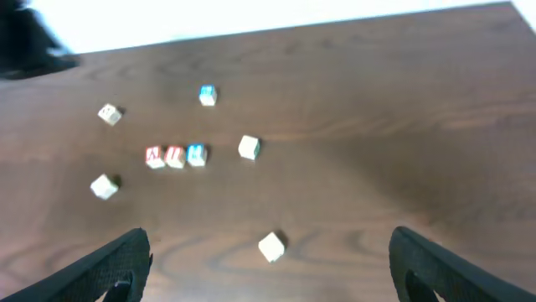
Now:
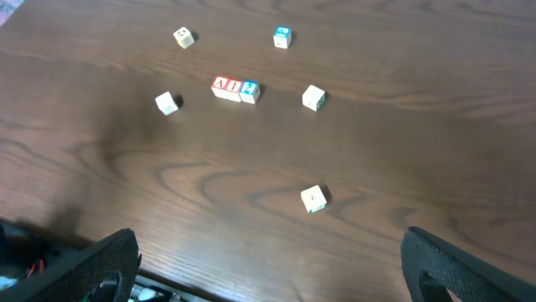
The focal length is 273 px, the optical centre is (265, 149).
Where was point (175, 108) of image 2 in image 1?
[114, 190]
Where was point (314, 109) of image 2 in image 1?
[252, 158]
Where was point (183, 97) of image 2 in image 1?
[122, 176]
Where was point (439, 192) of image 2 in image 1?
[379, 208]
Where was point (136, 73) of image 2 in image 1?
[64, 161]
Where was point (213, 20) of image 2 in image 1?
[136, 91]
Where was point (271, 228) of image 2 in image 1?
[239, 289]
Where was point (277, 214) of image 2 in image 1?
[241, 272]
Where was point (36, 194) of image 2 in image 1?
out of view
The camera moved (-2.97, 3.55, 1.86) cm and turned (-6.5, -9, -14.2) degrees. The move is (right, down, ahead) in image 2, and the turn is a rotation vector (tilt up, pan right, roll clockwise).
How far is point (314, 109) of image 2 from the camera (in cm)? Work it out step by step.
Match in image 1: (252, 158)
Lens distortion: small
Without the rotation = (252, 158) rotated by (6.5, 9, 14.2) degrees = (297, 129)
Parallax in y = 129 - 109 = 20 px
Pixels from centre = 129 - 149 = -20 px
Depth = (focal length · move down - pixels from centre · move ahead) / parallax = (273 · 3.55 - (-20) · 1.86) / 20 = (969.15 - (-37.2)) / 20 = 1006.35 / 20 = 50.3 cm
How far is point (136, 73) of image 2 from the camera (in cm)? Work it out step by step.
Match in image 1: (64, 161)
Lens distortion: small
Without the rotation = (64, 161) rotated by (6.5, 9, 14.2) degrees = (128, 90)
Parallax in y = 90 - 73 = 17 px
Pixels from centre = 90 - 149 = -59 px
Depth = (focal length · move down - pixels from centre · move ahead) / parallax = (273 · 3.55 - (-59) · 1.86) / 17 = (969.15 - (-109.74)) / 17 = 1078.89 / 17 = 63.5 cm
